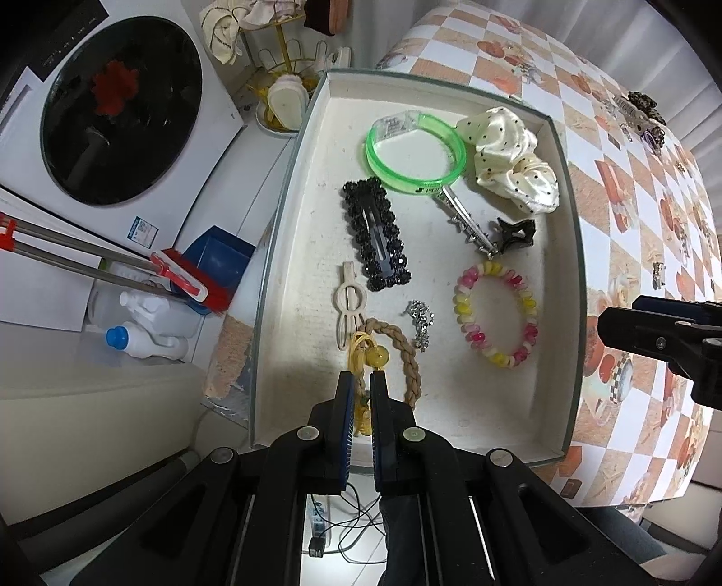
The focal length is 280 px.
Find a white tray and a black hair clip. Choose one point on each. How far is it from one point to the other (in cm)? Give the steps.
White tray: pixel (482, 405), depth ≈ 17.3 cm
Black hair clip: pixel (372, 218), depth ≈ 17.8 cm
Difference across the image ≈ 14.9 cm
Depth difference = 17.8 - 17.3 = 0.5 cm
Total distance = √(difference across the image² + depth difference²) = √(14.9² + 0.5²) = 14.9 cm
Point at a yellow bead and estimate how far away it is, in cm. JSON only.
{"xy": [377, 357], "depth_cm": 17.0}
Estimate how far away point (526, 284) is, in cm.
18.0
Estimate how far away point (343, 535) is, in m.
0.657
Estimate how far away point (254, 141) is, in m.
0.832
